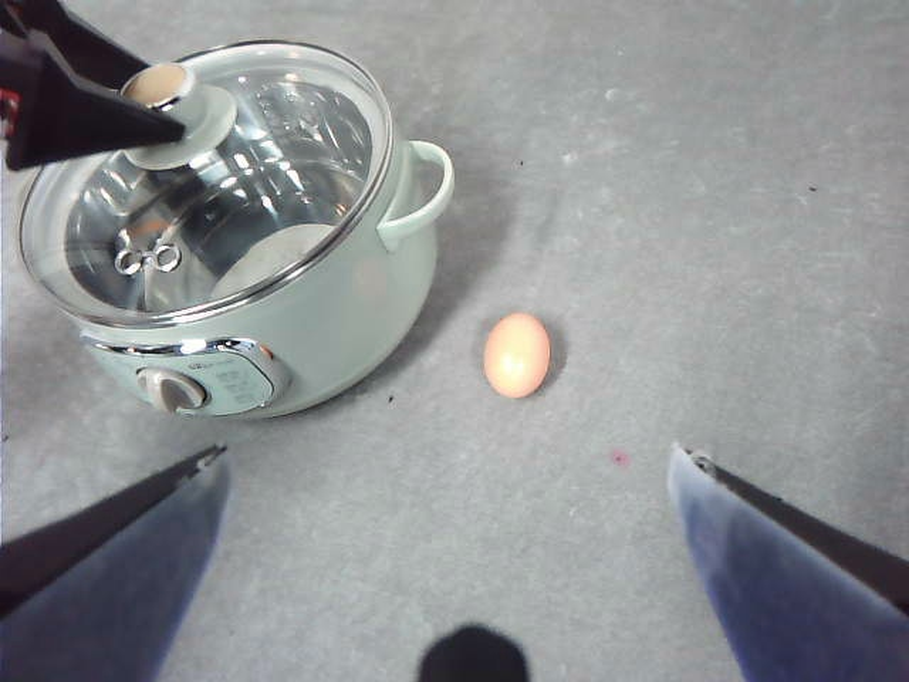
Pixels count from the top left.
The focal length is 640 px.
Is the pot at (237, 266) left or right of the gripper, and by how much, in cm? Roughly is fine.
18 to the left
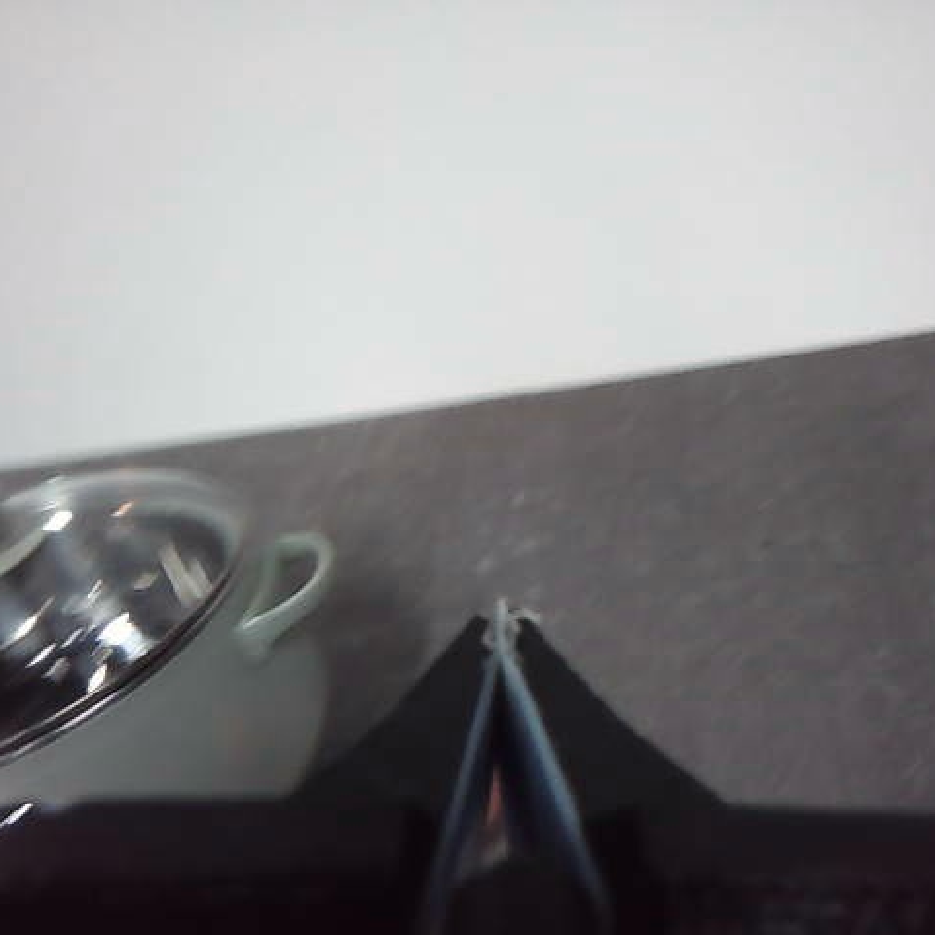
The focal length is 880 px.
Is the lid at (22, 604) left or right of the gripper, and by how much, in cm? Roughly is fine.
26 to the left
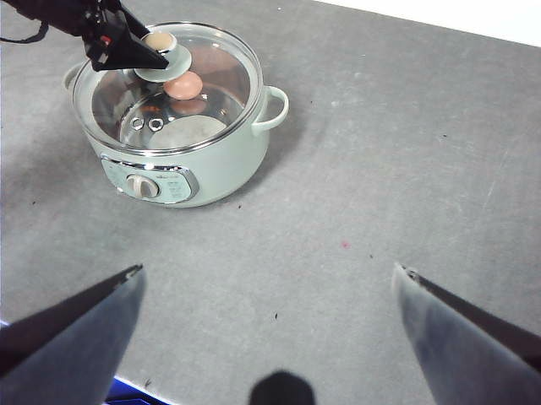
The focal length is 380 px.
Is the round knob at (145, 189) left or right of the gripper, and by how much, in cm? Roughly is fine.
16 to the left
